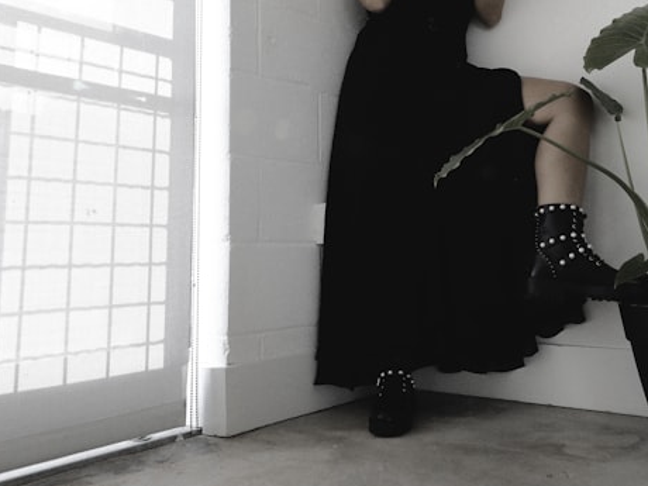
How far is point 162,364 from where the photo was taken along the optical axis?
4.64 feet

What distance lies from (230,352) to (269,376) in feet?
0.41

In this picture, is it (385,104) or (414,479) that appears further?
(385,104)

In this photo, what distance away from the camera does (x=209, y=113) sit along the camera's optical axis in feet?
4.82

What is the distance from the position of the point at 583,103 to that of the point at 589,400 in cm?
68

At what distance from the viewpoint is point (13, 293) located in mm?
1189

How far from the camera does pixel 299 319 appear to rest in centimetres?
158

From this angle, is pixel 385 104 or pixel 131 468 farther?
pixel 385 104

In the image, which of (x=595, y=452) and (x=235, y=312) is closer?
(x=595, y=452)

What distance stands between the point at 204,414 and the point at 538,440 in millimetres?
682

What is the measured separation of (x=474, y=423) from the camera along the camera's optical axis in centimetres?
143

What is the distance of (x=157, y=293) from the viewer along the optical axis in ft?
4.59

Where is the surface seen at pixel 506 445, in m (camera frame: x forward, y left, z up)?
(1.24, -0.35, -0.38)

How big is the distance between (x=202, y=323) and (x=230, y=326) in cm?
8

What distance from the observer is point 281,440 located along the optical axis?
54.4 inches

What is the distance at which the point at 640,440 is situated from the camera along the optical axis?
1216 millimetres

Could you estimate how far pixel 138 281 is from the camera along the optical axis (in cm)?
137

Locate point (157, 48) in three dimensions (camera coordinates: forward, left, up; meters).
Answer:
(1.39, 0.34, 0.41)

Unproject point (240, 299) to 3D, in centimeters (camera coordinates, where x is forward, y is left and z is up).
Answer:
(145, 17, -11)

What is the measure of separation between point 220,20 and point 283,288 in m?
0.62

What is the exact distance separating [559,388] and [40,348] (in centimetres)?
109
